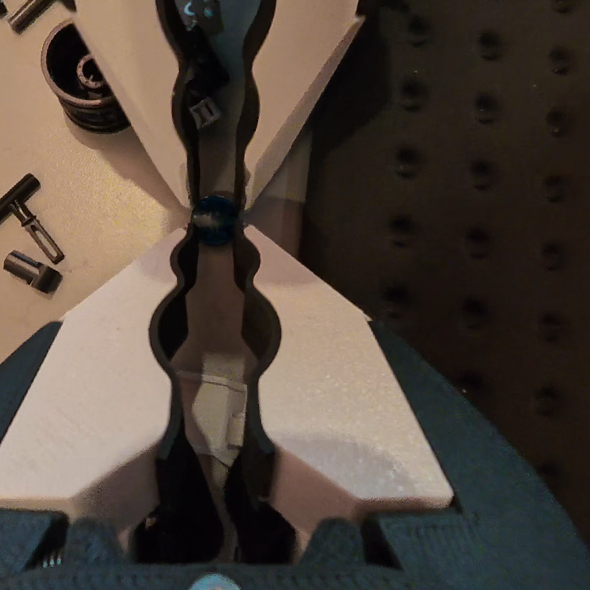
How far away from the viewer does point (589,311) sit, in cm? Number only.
15.7
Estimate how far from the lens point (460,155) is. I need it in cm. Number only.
15.3
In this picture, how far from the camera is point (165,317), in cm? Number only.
9.5
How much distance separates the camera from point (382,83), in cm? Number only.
15.0
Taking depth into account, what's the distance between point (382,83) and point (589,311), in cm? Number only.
9.3
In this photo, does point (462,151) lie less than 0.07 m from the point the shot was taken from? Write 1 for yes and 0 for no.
0
